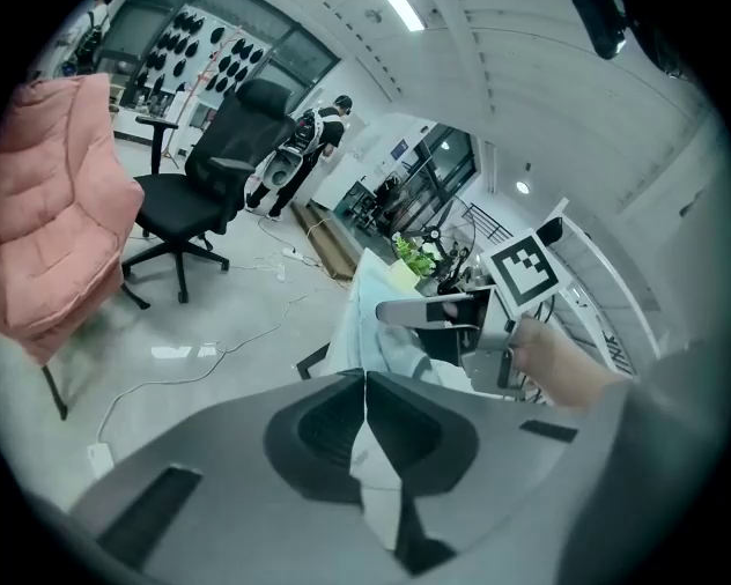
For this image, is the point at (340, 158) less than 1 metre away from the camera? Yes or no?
no
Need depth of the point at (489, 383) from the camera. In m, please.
Approximately 0.147 metres.
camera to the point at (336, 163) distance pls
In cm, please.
Roughly 245.4 centimetres from the viewpoint.
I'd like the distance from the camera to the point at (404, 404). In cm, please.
The depth is 6.8 centimetres.
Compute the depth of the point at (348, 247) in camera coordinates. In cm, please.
240.3 centimetres from the camera.
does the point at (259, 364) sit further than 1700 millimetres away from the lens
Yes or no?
no
